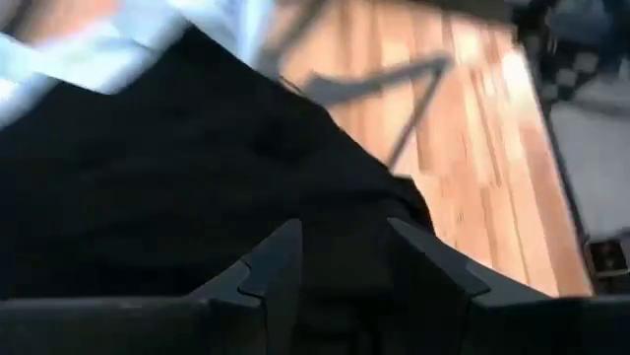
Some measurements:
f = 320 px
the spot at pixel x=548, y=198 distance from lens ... 44.5 centimeters
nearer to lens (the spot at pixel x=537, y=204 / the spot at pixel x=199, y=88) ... the spot at pixel x=199, y=88
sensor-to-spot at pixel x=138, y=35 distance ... 34.2 centimeters
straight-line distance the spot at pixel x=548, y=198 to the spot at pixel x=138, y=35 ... 56.1 centimeters
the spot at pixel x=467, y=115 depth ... 47.2 centimeters
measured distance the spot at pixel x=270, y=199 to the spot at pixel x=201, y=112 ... 12.5 centimeters
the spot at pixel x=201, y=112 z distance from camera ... 33.8 centimeters
